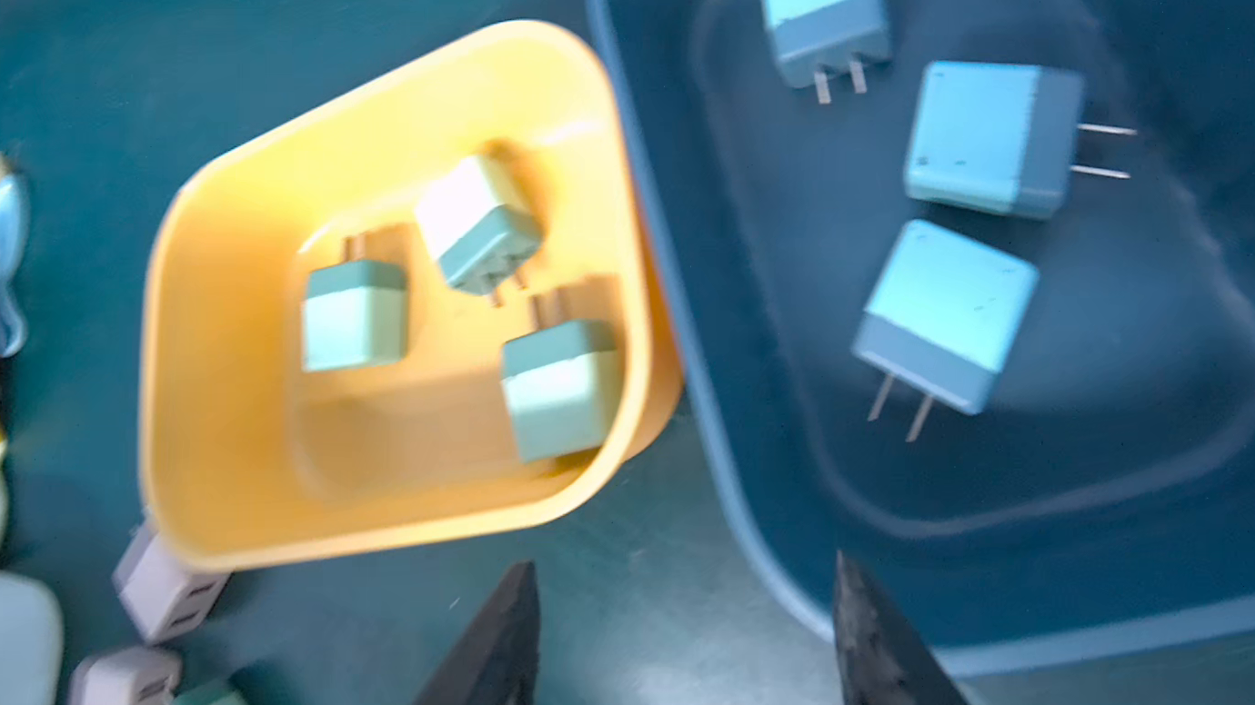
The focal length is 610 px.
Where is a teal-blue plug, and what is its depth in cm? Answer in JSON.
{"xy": [996, 116], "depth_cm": 19.2}
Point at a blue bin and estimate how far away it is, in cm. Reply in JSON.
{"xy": [1239, 450], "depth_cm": 17.4}
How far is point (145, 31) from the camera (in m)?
0.449
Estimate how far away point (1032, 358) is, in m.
0.199
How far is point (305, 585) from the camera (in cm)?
30.2
